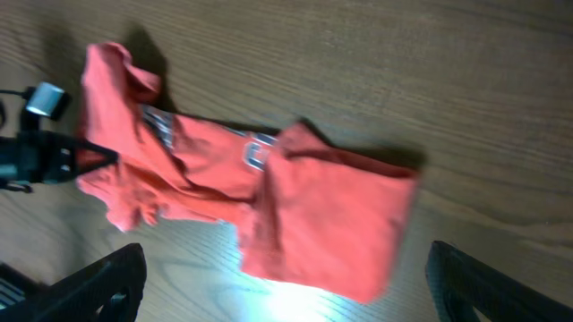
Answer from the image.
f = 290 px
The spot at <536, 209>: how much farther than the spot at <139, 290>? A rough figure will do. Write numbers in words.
nineteen centimetres
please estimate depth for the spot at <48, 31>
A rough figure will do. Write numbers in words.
forty-four centimetres
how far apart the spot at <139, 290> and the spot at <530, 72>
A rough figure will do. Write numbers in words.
thirty-five centimetres
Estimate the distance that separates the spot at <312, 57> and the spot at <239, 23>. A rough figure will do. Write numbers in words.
ten centimetres
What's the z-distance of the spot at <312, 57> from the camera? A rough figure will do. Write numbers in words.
thirty-three centimetres
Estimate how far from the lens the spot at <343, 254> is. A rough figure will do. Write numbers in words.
thirty-three centimetres
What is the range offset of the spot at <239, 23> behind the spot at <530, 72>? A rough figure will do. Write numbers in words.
eight centimetres
